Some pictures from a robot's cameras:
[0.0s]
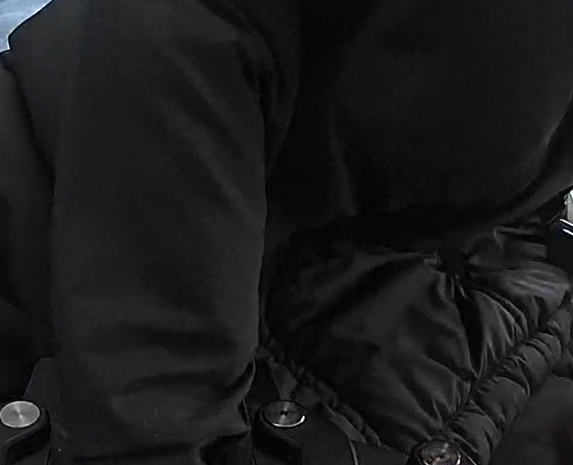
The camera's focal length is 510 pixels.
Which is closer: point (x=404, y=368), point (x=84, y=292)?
point (x=84, y=292)
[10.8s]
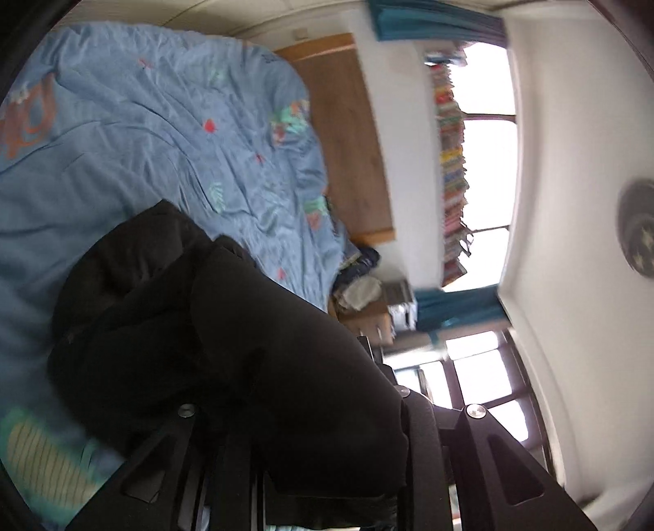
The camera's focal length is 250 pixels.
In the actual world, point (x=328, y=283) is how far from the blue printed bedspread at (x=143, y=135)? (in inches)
52.9
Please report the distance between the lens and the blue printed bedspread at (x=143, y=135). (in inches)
10.0
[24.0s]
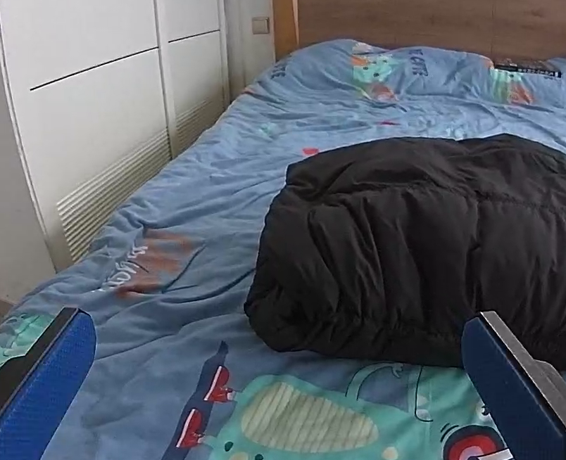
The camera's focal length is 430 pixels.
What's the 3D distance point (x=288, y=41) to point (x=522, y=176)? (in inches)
64.5
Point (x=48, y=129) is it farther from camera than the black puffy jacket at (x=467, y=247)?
yep
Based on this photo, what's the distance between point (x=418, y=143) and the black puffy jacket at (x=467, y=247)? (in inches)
7.9
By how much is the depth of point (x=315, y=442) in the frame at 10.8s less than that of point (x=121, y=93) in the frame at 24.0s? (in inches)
45.5
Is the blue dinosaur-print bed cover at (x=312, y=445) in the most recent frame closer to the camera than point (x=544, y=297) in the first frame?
nope
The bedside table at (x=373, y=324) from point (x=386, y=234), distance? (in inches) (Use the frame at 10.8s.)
30.6
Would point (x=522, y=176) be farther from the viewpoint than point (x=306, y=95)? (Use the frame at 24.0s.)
nope
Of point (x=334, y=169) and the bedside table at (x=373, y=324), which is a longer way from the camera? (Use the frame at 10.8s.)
bedside table at (x=373, y=324)
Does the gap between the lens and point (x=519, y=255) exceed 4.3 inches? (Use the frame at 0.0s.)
yep
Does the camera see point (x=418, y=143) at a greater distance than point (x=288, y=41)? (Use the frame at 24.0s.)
nope
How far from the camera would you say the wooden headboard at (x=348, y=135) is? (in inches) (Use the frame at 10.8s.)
54.5
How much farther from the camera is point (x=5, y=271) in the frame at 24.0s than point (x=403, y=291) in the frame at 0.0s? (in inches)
36.3
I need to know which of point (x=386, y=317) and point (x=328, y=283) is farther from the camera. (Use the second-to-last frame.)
point (x=386, y=317)
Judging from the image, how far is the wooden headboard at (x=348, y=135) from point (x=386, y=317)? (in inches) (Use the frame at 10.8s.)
56.9
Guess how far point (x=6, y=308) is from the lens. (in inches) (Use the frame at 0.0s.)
4.5
